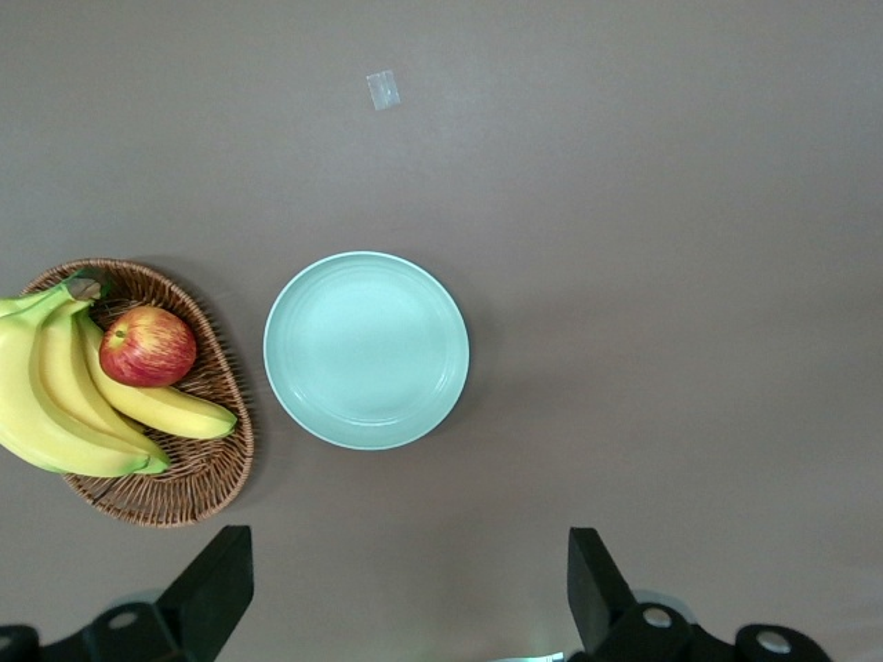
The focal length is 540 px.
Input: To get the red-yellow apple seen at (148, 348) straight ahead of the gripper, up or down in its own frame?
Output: up
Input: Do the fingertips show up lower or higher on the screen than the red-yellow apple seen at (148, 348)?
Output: lower
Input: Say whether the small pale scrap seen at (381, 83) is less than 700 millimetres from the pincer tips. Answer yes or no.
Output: yes
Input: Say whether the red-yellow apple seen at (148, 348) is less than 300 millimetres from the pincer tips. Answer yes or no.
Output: no
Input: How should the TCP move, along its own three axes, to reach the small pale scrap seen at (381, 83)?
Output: 49 millimetres left, 263 millimetres up and 343 millimetres forward
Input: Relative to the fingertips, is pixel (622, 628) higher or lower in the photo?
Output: lower
